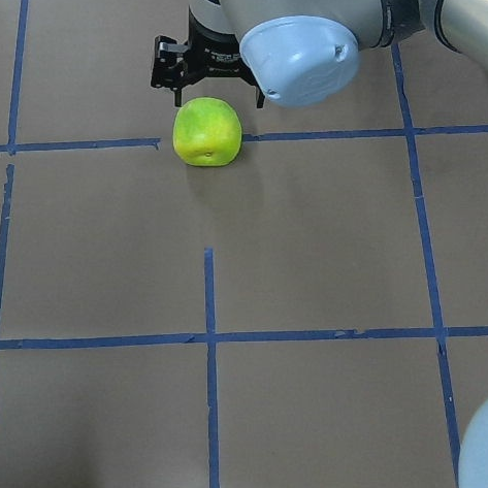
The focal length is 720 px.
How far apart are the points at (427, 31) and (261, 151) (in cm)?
37.0
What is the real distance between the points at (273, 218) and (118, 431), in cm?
28.7
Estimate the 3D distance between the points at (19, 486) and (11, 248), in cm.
25.4
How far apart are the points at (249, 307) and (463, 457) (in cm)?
54.7
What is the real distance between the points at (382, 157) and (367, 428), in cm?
30.7
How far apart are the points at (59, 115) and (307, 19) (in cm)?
48.5
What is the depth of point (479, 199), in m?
0.83
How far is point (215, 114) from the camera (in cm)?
81.2
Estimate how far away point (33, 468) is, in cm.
74.2
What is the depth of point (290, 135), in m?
0.88
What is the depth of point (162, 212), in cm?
84.8
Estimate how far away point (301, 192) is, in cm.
85.0
